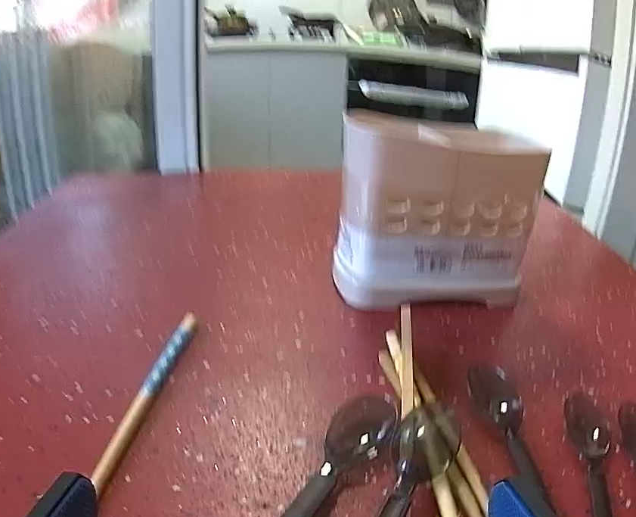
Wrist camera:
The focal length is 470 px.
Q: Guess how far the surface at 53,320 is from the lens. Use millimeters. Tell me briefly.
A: The estimated depth of the surface at 53,320 from the camera is 312 mm.
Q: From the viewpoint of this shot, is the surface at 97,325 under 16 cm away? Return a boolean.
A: false
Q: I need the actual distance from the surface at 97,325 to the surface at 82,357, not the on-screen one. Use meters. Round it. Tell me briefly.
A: From the surface at 97,325 to the surface at 82,357 it is 0.04 m.
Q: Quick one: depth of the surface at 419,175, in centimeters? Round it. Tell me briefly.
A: From where the picture was taken, the surface at 419,175 is about 30 cm away.
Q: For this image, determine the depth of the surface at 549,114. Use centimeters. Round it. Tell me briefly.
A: The camera is separated from the surface at 549,114 by 83 cm.
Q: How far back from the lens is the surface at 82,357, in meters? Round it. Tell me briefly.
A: Seen from the camera, the surface at 82,357 lies at a depth of 0.27 m.
